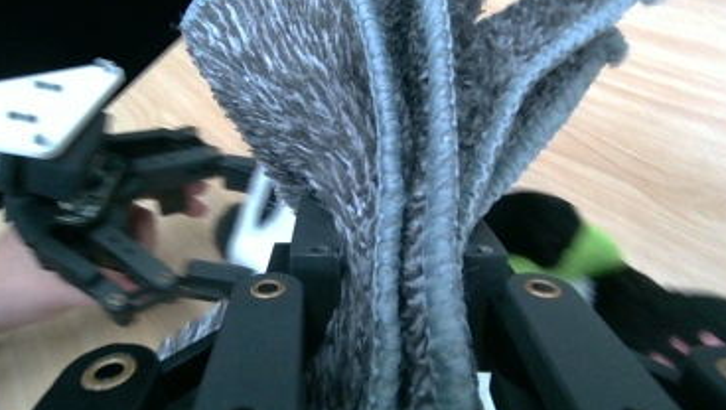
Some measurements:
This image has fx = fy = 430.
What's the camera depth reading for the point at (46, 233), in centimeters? 19.4 centimetres.
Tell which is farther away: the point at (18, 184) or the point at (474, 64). The point at (18, 184).
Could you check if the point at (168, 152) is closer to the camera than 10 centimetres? No.
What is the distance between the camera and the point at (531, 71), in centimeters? 8.6 centimetres.
